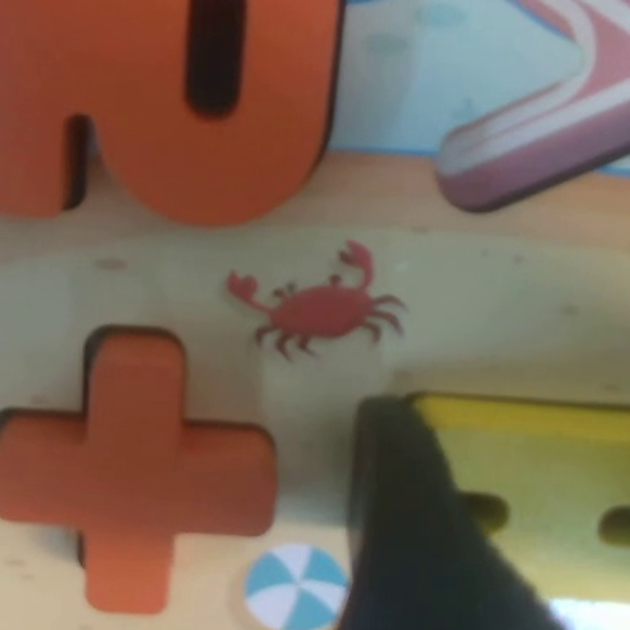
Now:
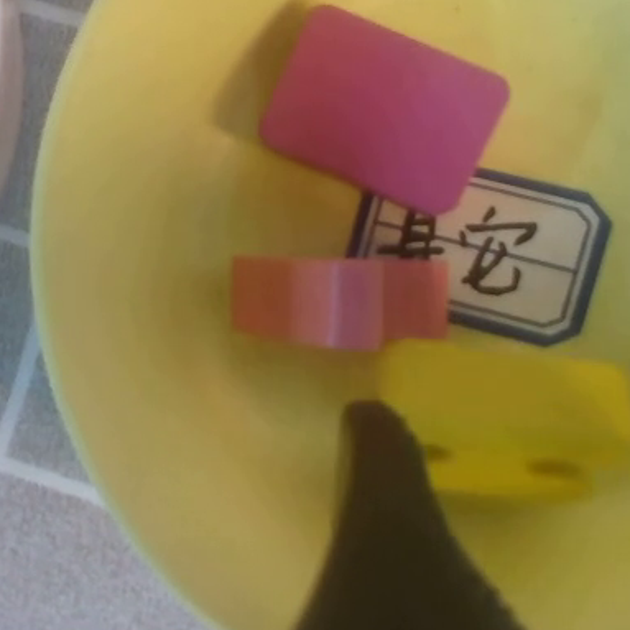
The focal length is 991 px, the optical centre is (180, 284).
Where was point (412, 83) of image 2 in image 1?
out of view
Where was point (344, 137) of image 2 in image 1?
out of view
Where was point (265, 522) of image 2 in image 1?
out of view
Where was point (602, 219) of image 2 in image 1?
out of view
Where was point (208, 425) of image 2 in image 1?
out of view
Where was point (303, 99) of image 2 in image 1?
out of view
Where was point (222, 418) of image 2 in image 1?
out of view
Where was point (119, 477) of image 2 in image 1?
out of view
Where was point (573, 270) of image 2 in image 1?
out of view
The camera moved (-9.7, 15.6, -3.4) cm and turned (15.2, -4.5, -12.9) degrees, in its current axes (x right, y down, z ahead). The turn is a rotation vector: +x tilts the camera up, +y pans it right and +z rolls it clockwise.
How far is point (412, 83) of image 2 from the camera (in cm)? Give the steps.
Match in image 1: out of view, so can't triangulate
Depth ≈ 15.1 cm
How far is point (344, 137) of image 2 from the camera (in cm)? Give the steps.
Match in image 1: out of view, so can't triangulate
Depth ≈ 15.3 cm
